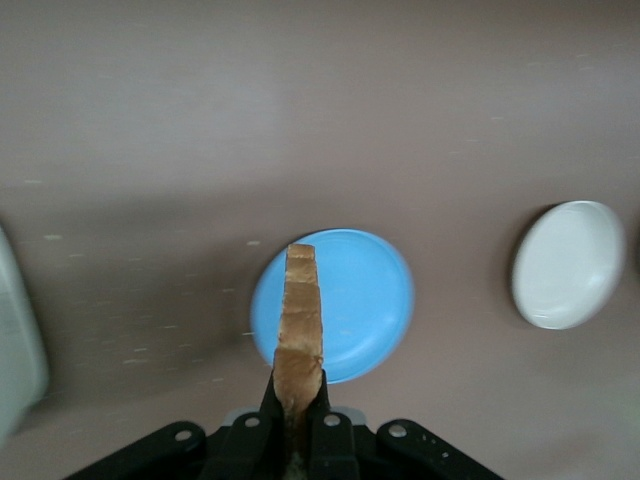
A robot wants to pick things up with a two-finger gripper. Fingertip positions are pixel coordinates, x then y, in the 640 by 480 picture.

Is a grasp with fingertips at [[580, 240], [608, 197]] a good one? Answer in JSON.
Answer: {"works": true}

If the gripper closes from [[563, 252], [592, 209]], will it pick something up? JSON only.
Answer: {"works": false, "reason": "too_narrow"}

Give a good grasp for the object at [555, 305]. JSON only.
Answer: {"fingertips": [[501, 289], [544, 269]]}

